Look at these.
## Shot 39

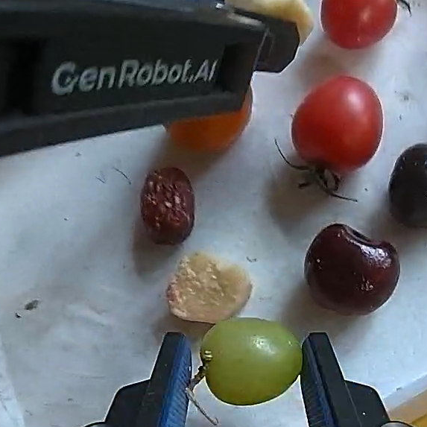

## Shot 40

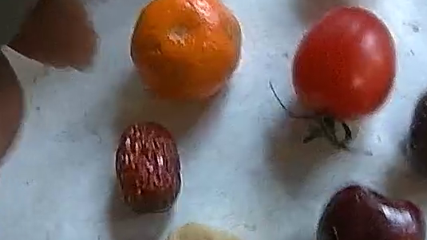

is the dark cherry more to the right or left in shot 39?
right
